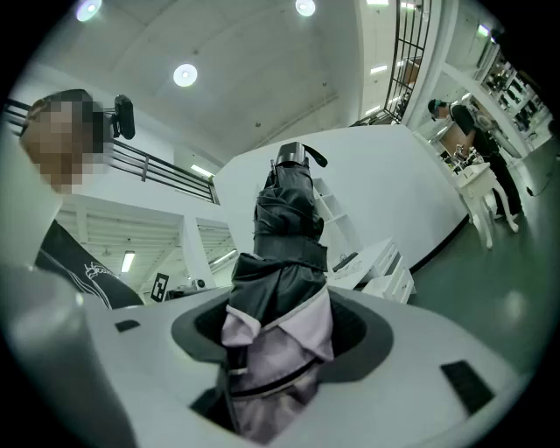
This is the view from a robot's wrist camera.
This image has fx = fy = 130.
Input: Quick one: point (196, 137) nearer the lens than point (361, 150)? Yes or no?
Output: No.
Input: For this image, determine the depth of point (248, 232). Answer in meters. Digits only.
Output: 2.37
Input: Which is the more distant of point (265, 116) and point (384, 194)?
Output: point (265, 116)
